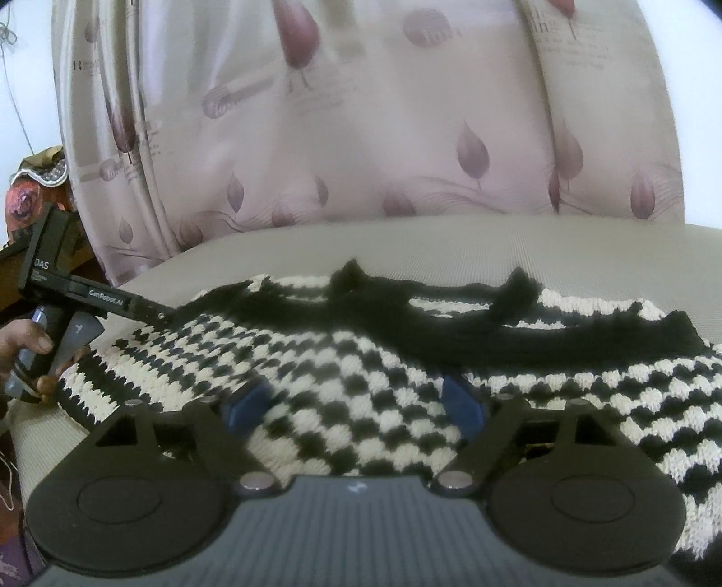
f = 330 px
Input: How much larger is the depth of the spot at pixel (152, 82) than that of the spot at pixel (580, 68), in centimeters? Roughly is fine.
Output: 23 cm
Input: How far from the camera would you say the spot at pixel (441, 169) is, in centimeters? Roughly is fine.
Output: 51 cm
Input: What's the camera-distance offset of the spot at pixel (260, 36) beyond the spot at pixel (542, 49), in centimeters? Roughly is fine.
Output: 18 cm
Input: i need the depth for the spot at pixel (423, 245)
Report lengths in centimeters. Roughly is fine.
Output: 40 cm
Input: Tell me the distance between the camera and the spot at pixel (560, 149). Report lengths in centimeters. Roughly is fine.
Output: 40 cm
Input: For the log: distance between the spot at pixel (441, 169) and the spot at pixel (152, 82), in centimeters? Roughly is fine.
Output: 67 cm
